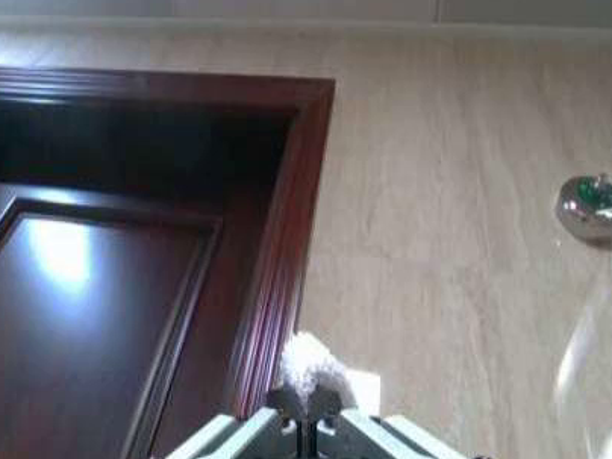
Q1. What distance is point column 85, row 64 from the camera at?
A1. 108.3 centimetres

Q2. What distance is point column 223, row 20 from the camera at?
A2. 115.6 centimetres

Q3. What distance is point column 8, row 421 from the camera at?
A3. 65.4 centimetres

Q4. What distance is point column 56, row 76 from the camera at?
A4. 100.8 centimetres

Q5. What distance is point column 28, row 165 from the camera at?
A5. 101.0 centimetres

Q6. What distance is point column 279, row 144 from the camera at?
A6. 93.5 centimetres

